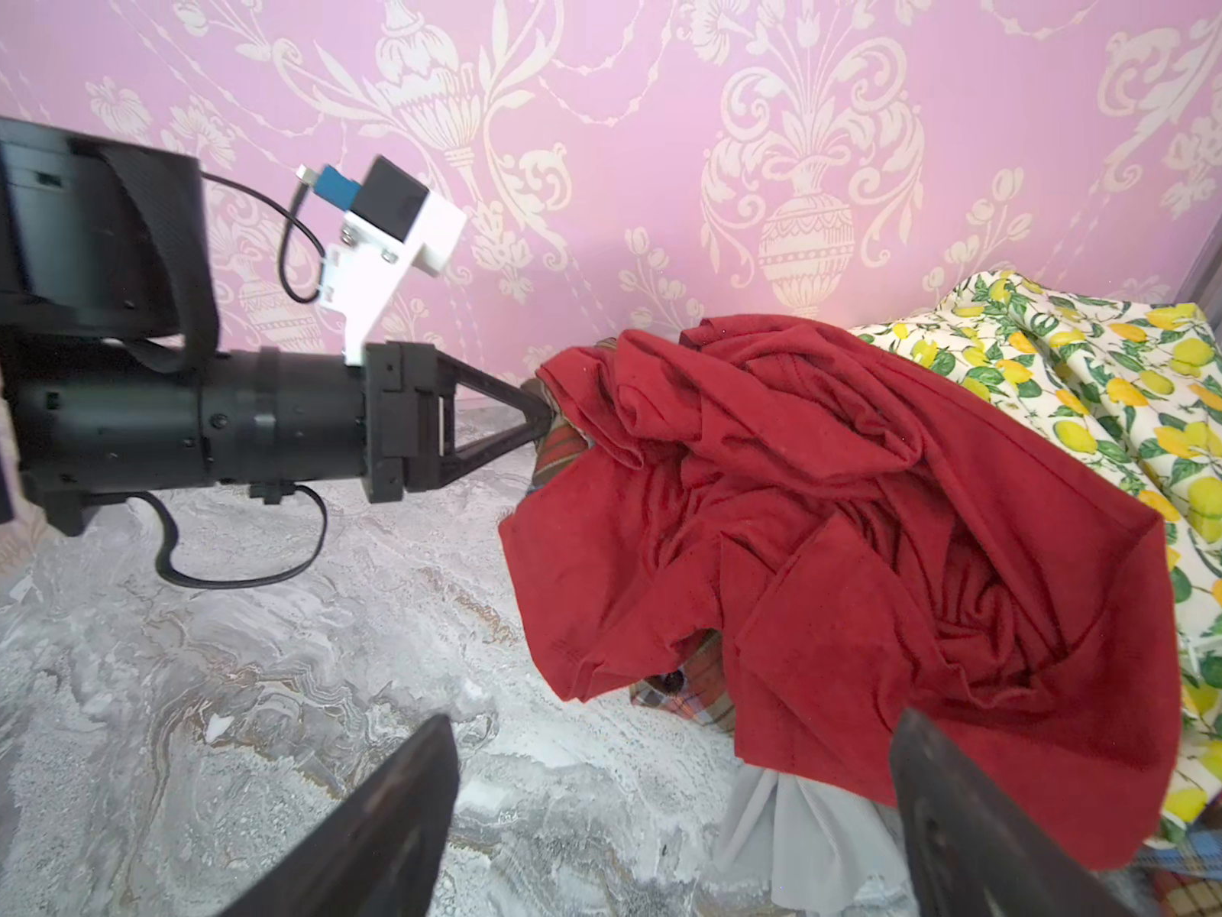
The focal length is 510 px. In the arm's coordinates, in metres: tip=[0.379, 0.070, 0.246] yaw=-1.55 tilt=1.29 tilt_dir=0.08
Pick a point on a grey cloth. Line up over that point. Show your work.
Grey cloth: pixel (805, 832)
Where the gripper would land: below the picture
Error right in the picture ~ 0.029 m
Error up in the picture ~ 0.027 m
Picture right, in the arm's axes = (cos(yaw), sin(yaw)) = (cos(-1.55), sin(-1.55)) = (0.021, -1.000)
Picture up, in the arm's axes = (-sin(yaw), cos(yaw)) = (1.000, 0.021)
Move = error right * picture right + error up * picture up = 0.029 * (0.021, -1.000) + 0.027 * (1.000, 0.021) = (0.028, -0.028) m
Goal = tip + move = (0.379, 0.070) + (0.028, -0.028) = (0.407, 0.042) m
Length of the move = sqrt(0.028**2 + (-0.028)**2) = 0.040 m
Already lined up (within 0.02 m)? 0.040 >= 0.02, so no
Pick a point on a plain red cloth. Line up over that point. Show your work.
Plain red cloth: pixel (800, 498)
Where the gripper would land: below the picture
Error right in the picture ~ 0.052 m
Error up in the picture ~ 0.155 m
Picture right, in the arm's axes = (cos(yaw), sin(yaw)) = (cos(-1.55), sin(-1.55)) = (0.021, -1.000)
Picture up, in the arm's axes = (-sin(yaw), cos(yaw)) = (1.000, 0.021)
Move = error right * picture right + error up * picture up = 0.052 * (0.021, -1.000) + 0.155 * (1.000, 0.021) = (0.156, -0.049) m
Goal = tip + move = (0.379, 0.070) + (0.156, -0.049) = (0.535, 0.021) m
Length of the move = sqrt(0.156**2 + (-0.049)**2) = 0.164 m
Already lined up (within 0.02 m)? 0.164 >= 0.02, so no
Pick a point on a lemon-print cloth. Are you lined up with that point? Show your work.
Lemon-print cloth: pixel (1110, 374)
Where the gripper would land: below the picture
Error right in the picture ~ 0.266 m
Error up in the picture ~ 0.235 m
Picture right, in the arm's axes = (cos(yaw), sin(yaw)) = (cos(-1.55), sin(-1.55)) = (0.021, -1.000)
Picture up, in the arm's axes = (-sin(yaw), cos(yaw)) = (1.000, 0.021)
Move = error right * picture right + error up * picture up = 0.266 * (0.021, -1.000) + 0.235 * (1.000, 0.021) = (0.241, -0.261) m
Goal = tip + move = (0.379, 0.070) + (0.241, -0.261) = (0.620, -0.191) m
Length of the move = sqrt(0.241**2 + (-0.261)**2) = 0.355 m
Lined up (within 0.02 m)? 0.355 >= 0.02, so no
